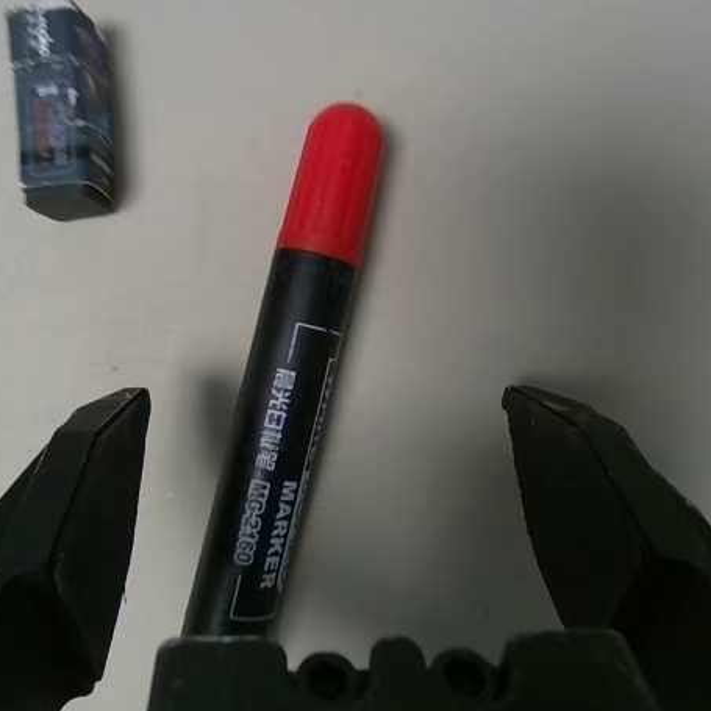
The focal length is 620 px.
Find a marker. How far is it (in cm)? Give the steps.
Pixel: (263, 491)
Edge pixels: (247, 364), (333, 384)
Span in pixels = sqrt((333 - 247)**2 + (384 - 364)**2) = 88 px
True span ~ 1.8 cm
Depth = focal length * true span / span in pixels = 620 * 1.8 / 88 = 12.7 cm
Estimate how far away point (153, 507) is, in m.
0.137
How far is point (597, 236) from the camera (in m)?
0.123
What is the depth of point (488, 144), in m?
0.125
